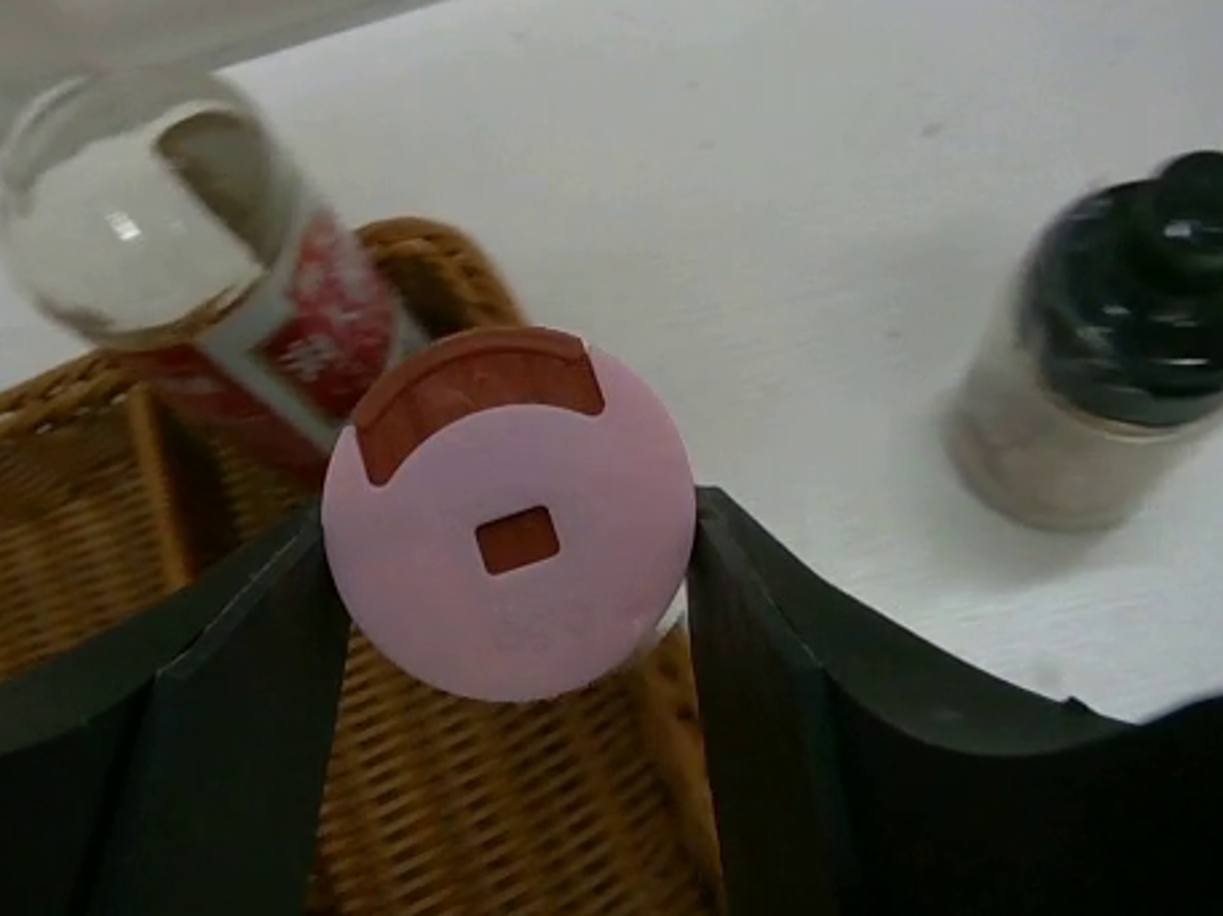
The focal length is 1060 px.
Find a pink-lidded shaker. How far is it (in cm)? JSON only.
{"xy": [509, 510], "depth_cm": 13.1}
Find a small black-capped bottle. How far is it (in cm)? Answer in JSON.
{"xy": [1125, 344], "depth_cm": 23.6}
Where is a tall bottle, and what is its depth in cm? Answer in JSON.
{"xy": [97, 159], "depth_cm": 20.2}
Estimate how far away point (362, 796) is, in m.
0.324
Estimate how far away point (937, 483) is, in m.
0.343
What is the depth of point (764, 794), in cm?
9.0
